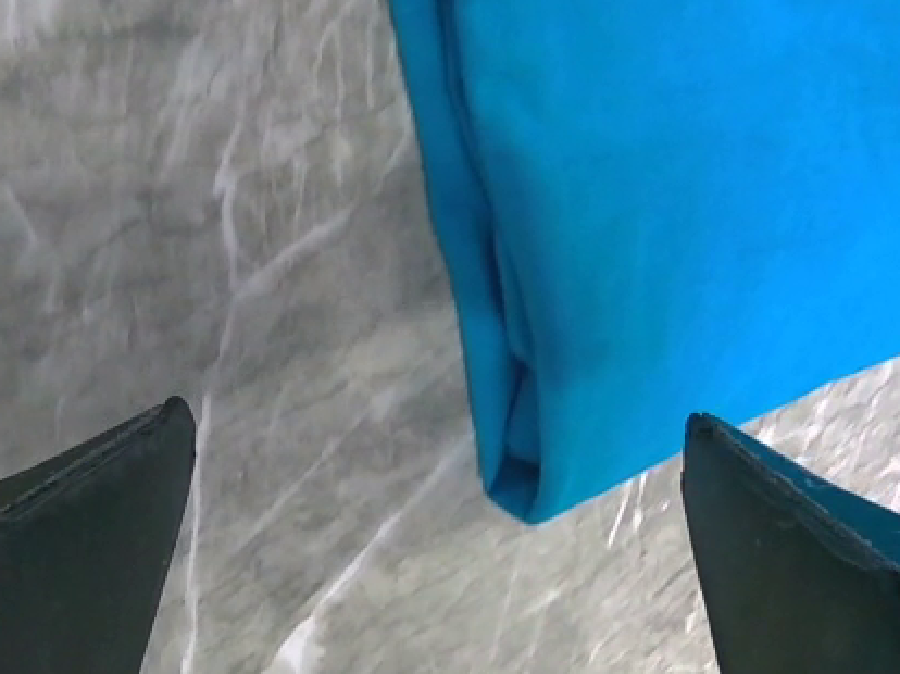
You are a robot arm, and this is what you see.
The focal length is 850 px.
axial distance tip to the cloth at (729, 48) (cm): 9.0
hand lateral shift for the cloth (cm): 6.4 to the right
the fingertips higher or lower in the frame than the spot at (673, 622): higher
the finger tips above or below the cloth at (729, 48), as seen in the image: below
